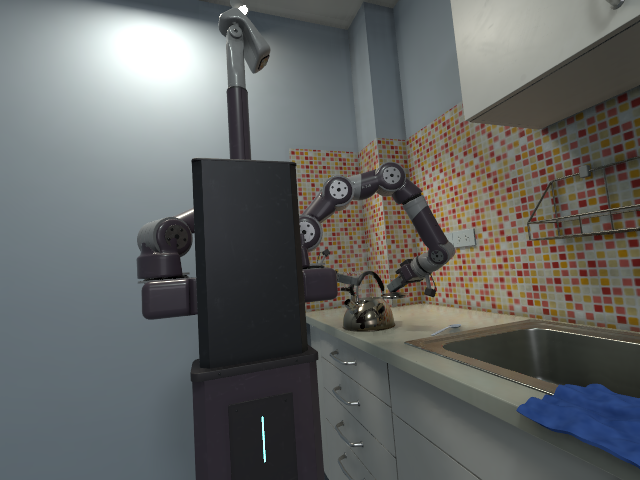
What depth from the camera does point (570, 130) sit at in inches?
36.67

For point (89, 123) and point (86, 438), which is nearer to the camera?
point (86, 438)

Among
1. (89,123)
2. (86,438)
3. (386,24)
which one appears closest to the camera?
(86,438)

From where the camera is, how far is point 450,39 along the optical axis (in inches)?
53.97

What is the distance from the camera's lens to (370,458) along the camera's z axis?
0.990 m

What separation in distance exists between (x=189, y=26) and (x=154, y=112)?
50.3 centimetres

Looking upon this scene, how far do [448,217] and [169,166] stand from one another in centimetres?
132.6

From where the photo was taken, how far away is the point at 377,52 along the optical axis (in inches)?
66.83

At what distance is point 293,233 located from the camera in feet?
2.195

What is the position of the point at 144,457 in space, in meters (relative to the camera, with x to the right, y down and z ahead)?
(-0.749, 0.928, 1.333)

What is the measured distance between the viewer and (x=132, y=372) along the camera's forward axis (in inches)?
53.20

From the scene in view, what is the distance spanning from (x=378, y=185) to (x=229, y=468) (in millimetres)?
758

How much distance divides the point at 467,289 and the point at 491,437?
0.862 metres

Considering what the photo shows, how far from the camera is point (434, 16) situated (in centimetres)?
145.8

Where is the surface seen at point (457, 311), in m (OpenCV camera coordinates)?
(0.579, 0.301, 1.316)

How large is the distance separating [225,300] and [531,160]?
3.498ft

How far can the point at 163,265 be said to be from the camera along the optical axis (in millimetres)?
745

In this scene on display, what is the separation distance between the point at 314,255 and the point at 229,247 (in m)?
1.063

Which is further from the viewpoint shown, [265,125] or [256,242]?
[265,125]

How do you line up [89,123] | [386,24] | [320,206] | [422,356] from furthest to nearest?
1. [386,24]
2. [89,123]
3. [320,206]
4. [422,356]

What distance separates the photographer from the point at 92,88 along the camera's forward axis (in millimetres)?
1416

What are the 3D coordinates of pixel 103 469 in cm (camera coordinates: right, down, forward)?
(-88.9, 94.2, 128.3)

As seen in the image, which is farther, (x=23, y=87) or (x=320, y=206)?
(x=23, y=87)
